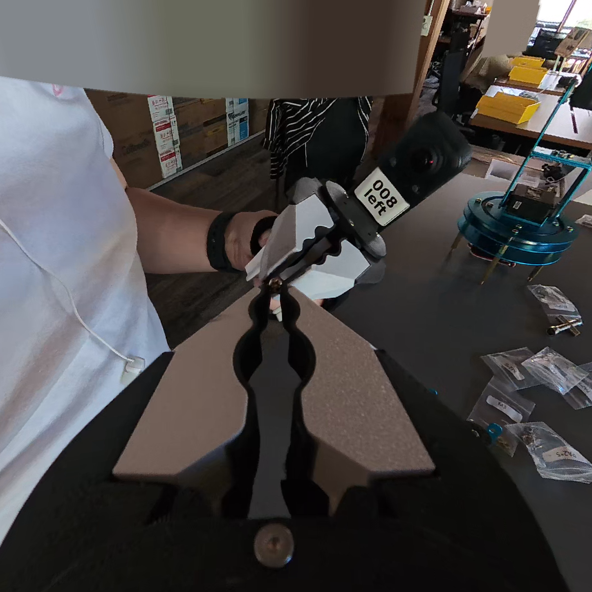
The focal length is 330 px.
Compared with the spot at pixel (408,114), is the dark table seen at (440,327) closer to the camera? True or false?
True
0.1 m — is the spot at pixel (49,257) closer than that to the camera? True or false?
False
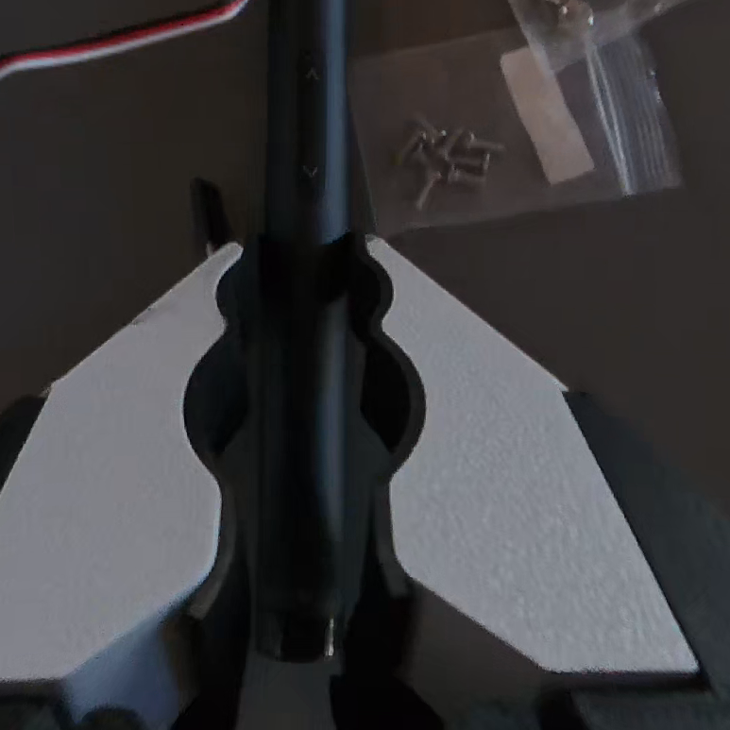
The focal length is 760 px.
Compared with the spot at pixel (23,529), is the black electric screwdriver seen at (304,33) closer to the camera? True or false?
False
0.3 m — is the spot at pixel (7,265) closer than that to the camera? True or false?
True
